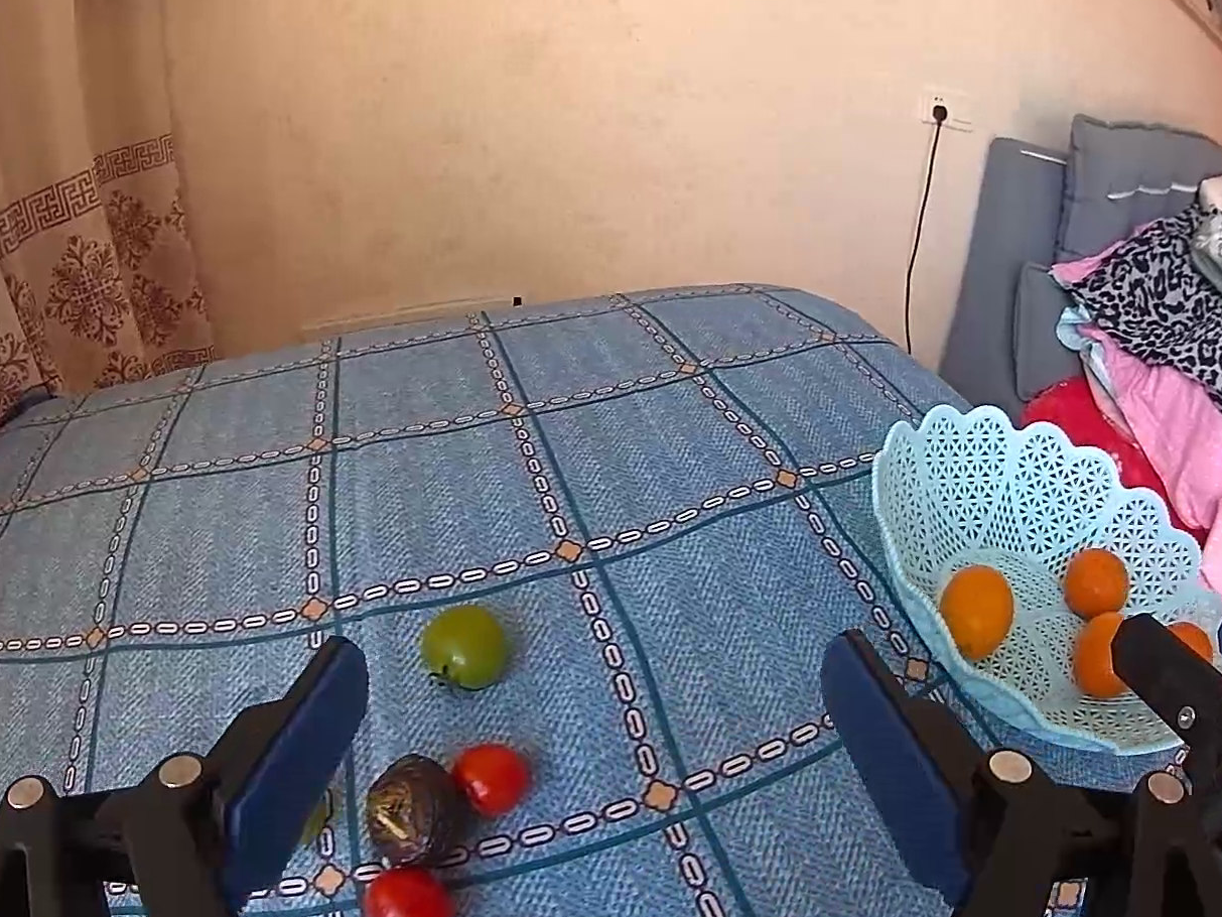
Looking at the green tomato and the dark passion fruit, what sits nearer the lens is the dark passion fruit.
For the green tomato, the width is 39 millimeters.
